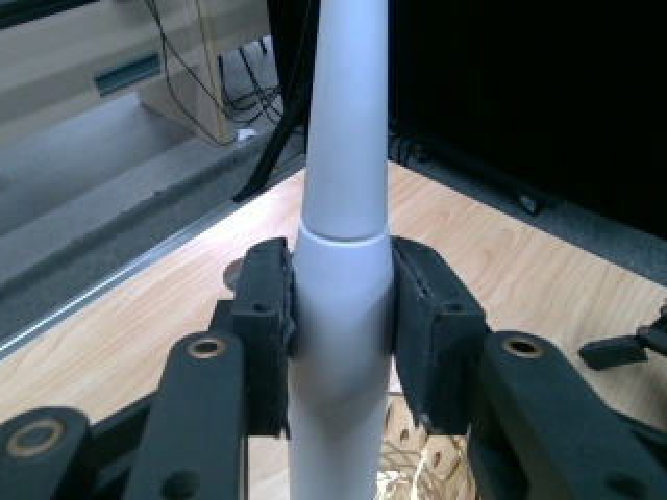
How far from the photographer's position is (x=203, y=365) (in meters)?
0.065

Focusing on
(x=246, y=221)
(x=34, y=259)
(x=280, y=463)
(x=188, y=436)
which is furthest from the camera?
(x=34, y=259)

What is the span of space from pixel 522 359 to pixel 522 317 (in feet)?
1.222

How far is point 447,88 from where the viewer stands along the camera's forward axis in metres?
1.271

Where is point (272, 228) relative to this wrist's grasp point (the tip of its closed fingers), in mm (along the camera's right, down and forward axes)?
(-67, -31, 377)

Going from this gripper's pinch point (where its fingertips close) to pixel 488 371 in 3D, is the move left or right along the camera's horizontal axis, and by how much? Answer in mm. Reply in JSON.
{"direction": "right", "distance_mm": 24}

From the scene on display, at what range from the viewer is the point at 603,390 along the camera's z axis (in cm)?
36.6

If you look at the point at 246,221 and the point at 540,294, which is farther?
the point at 246,221

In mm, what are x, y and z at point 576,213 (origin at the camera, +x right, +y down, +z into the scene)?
(784, -119, 1542)

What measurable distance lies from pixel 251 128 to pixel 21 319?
106.6 cm

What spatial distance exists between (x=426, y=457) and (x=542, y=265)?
253 millimetres

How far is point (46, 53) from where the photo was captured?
3.646 feet

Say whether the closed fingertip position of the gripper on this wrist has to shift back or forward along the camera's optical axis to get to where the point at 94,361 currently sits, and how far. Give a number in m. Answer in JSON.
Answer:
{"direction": "forward", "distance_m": 0.259}

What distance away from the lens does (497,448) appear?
2.82 inches

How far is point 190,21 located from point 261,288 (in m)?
1.533

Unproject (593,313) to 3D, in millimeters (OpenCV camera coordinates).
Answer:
(226, 56, 418)

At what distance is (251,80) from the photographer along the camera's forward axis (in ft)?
6.701

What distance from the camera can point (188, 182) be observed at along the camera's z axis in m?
1.549

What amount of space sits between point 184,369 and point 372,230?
44 mm

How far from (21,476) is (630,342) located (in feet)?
1.298

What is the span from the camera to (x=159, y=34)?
4.290 feet

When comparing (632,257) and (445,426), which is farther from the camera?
(632,257)

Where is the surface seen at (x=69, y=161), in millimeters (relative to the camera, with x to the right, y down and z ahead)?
(-1006, -339, 1635)

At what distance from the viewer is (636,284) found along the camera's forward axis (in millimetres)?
443

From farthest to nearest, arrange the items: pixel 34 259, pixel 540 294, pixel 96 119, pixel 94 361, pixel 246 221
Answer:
pixel 96 119, pixel 34 259, pixel 246 221, pixel 540 294, pixel 94 361

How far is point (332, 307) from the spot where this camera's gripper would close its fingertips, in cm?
2.3

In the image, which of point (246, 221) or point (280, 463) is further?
point (246, 221)
